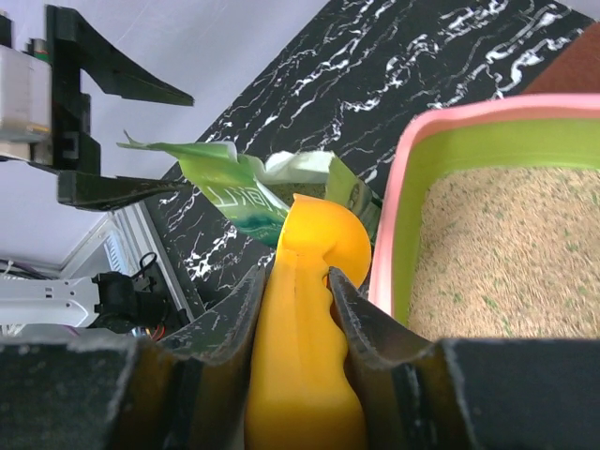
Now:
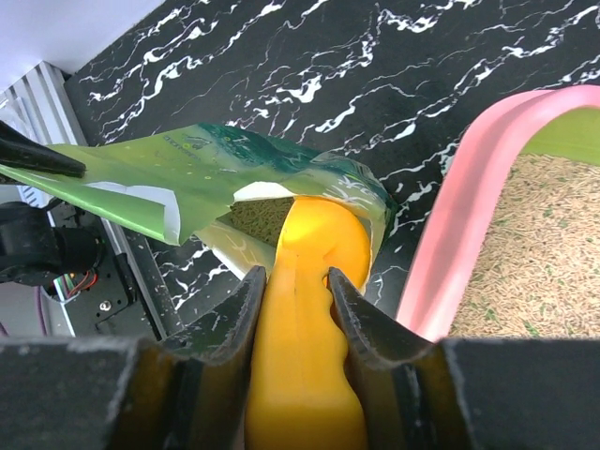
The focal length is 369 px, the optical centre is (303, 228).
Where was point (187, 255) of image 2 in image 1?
hidden
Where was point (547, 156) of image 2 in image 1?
[474, 168]
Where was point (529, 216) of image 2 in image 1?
[471, 215]
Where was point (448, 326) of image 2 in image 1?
[390, 288]
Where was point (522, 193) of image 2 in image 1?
[462, 199]
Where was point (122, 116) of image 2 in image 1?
[180, 210]
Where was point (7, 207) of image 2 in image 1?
[105, 274]
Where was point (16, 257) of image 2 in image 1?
[111, 306]
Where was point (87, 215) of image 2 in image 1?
[158, 284]
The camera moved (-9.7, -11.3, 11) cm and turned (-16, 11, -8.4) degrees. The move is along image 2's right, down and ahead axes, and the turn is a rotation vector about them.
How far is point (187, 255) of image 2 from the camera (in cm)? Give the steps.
Match in image 1: hidden, so can't triangulate
Depth ≈ 48.5 cm
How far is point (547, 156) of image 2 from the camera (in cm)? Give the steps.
Match in image 1: (474, 168)
Lens distortion: small
Corrected for the turn = (474, 168) rotated by (16, -11, 8.4) degrees = (418, 85)
Disparity in x = 418 - 547 = -129 px
Pixels from centre = 418 - 303 = 115 px
Depth = (focal length * move right - pixels from centre * move ahead) / disparity = (369 * (-9.7) - 115 * 11) / (-129) = (-3579.3 - 1265) / (-129) = -4844.3 / (-129) = 37.6 cm
